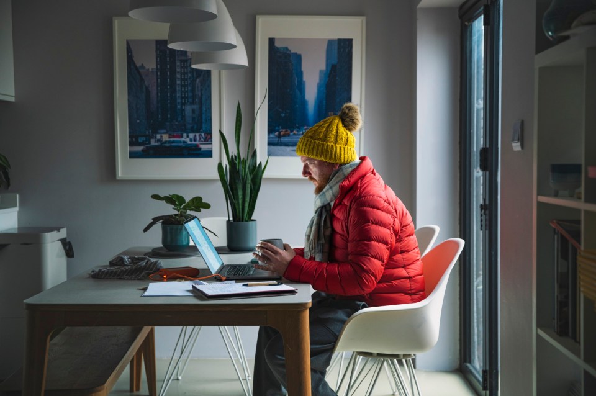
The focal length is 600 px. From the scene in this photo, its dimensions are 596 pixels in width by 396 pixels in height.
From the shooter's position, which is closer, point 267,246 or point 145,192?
point 267,246

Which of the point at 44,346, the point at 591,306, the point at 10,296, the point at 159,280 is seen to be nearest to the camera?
the point at 591,306

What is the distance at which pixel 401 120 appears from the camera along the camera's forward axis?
149 inches

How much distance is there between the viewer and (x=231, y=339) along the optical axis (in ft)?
11.6

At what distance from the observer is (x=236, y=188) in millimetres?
2803

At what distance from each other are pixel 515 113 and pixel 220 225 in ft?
5.73

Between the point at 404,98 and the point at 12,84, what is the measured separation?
2.44 metres

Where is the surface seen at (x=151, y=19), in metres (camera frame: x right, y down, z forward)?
(-0.50, -0.61, 2.05)

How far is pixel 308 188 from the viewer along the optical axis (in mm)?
3824

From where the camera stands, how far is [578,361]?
1.34 meters

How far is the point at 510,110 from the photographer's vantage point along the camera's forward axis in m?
2.33

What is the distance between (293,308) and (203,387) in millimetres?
1777

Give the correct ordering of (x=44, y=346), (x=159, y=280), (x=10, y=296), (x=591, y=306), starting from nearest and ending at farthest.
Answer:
(x=591, y=306)
(x=44, y=346)
(x=159, y=280)
(x=10, y=296)

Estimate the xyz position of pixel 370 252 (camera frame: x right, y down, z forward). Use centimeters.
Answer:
(26, 20, 214)

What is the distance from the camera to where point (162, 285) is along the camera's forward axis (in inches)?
80.1

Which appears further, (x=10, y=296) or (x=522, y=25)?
(x=10, y=296)

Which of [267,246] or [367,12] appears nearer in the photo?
[267,246]

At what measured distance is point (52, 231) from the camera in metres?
3.55

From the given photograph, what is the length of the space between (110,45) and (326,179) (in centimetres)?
198

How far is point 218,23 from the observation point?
2.37 meters

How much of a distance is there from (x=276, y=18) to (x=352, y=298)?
80.8 inches

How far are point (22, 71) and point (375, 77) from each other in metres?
2.21

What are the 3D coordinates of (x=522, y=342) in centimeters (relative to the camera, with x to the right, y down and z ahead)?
(84, 54, 224)
